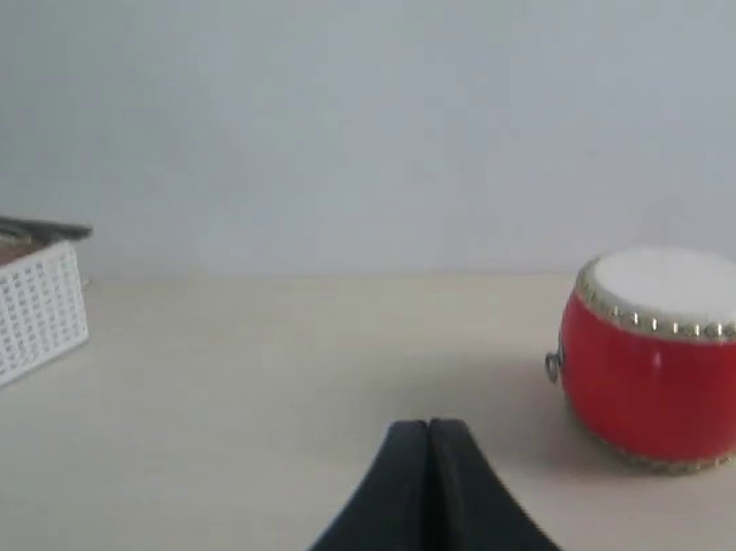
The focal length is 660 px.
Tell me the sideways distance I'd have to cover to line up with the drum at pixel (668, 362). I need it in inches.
Right by 5.6 inches.

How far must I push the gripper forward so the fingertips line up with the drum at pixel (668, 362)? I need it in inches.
Roughly 9.7 inches.

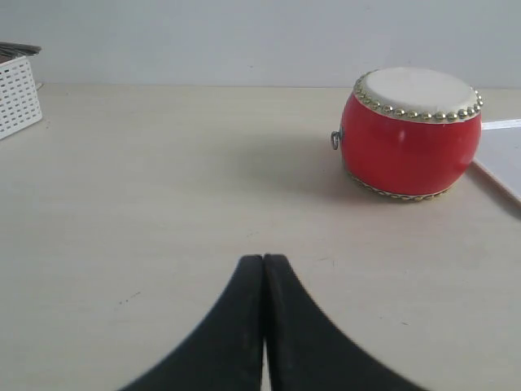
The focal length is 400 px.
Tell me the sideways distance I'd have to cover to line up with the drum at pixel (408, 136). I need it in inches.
Right by 5.3 inches.

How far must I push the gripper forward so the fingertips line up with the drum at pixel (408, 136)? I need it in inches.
Roughly 10.2 inches.

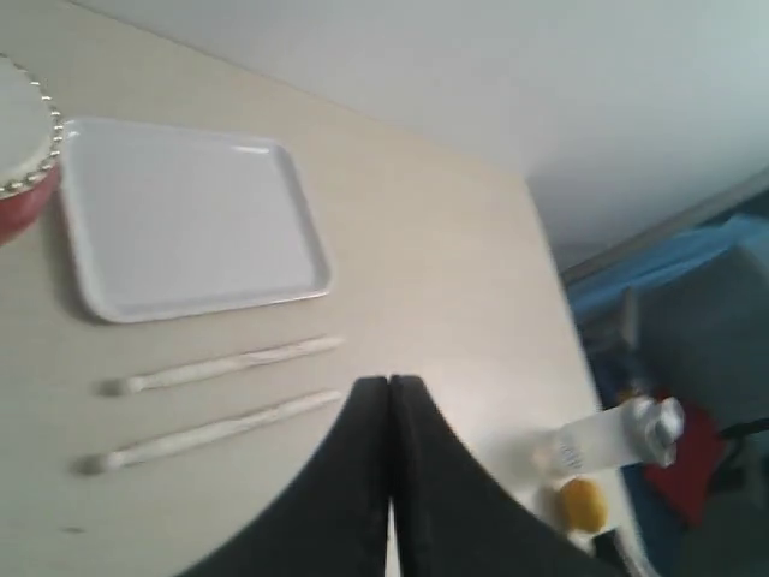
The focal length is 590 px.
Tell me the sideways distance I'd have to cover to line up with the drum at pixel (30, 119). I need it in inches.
Left by 9.0 inches.

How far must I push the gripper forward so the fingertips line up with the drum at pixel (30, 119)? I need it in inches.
Roughly 11.5 inches.

